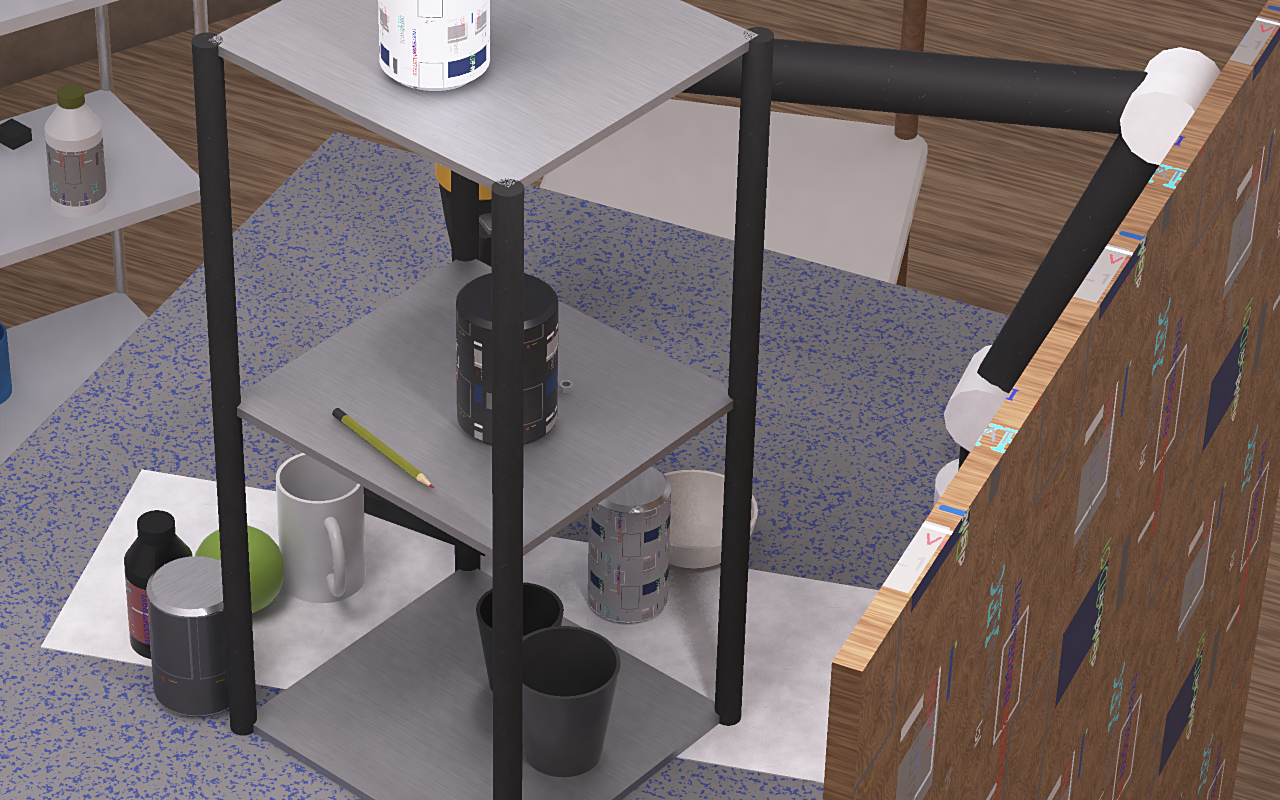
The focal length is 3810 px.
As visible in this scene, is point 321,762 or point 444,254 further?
point 444,254

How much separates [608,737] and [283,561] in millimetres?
320

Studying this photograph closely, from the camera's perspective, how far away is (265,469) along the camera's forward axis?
3284 mm

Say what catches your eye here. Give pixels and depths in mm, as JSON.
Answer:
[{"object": "can", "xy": [480, 358], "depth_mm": 2740}]

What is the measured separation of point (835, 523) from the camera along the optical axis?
3.239m

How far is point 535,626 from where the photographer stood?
3.044m

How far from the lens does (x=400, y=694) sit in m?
3.034

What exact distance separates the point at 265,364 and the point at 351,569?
341 millimetres

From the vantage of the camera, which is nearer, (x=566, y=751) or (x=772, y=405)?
(x=566, y=751)

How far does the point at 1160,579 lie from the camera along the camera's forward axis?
3084 mm

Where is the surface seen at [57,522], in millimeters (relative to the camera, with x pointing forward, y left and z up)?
(3218, 492, -103)

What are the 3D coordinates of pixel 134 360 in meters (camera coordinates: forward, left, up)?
(3.409, 0.452, 0.035)

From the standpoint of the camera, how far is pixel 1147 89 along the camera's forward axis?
2.928m

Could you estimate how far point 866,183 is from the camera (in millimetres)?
4536

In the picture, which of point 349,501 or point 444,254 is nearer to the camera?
point 349,501

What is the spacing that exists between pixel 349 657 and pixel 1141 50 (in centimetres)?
289.4

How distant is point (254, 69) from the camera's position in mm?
2619

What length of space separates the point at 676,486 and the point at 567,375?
38.6 cm
